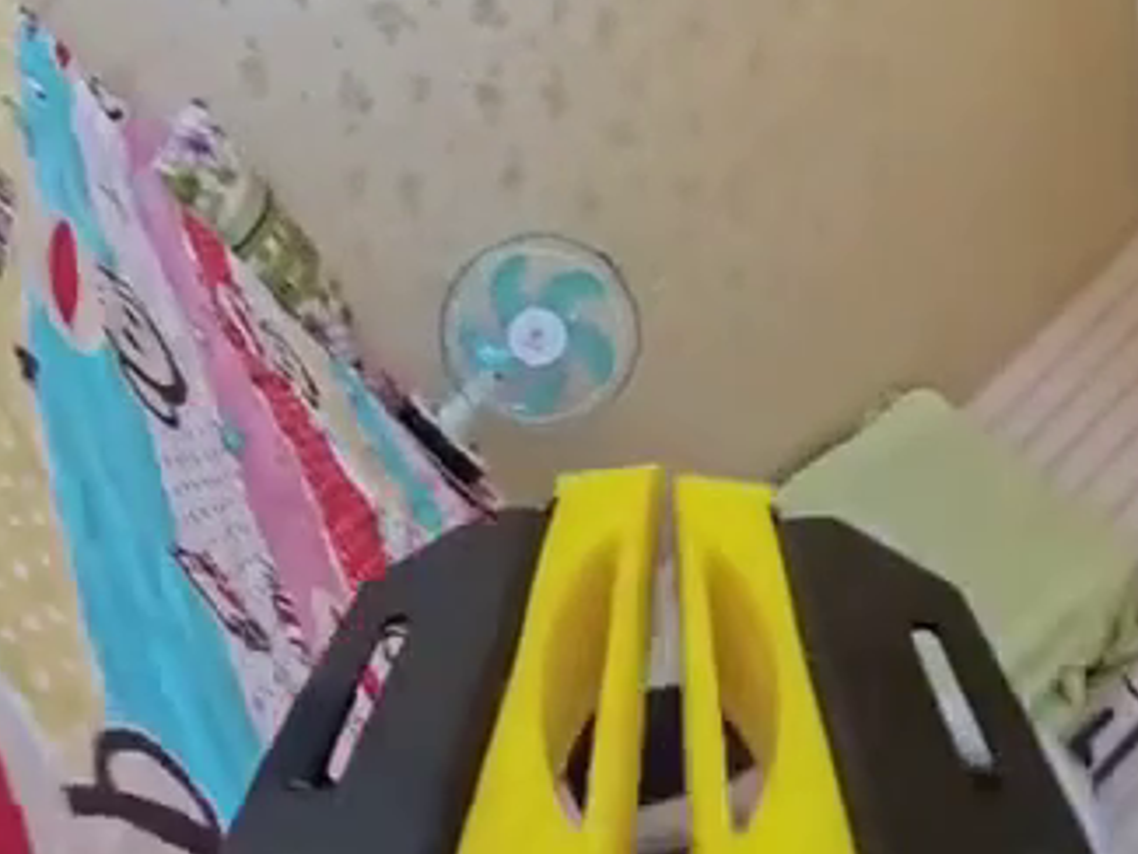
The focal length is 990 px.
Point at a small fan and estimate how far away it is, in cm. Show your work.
Position in the image: (530, 323)
Edges: (442, 339), (635, 339)
Apparent size = 635 - 442 = 193 px
Real size: about 43.5 cm
Depth = focal length * real size / apparent size = 990 * 43.5 / 193 = 223.1 cm
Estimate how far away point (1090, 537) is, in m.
3.070
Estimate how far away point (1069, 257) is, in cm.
372.0
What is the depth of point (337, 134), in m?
1.949
